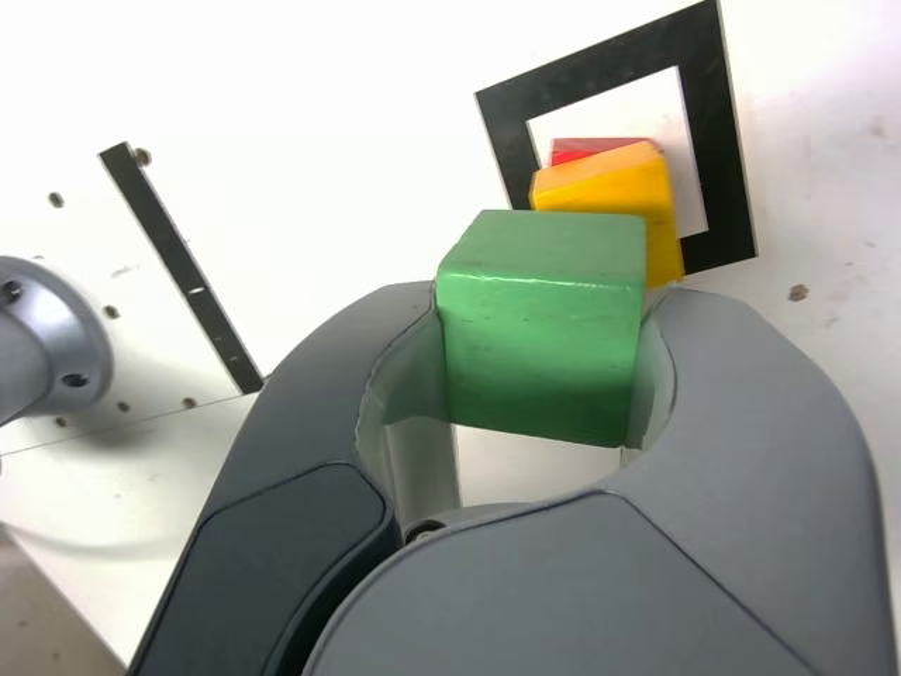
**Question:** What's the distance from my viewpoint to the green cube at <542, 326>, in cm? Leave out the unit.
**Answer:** 10.3

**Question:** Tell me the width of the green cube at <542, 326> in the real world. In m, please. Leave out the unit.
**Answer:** 0.037

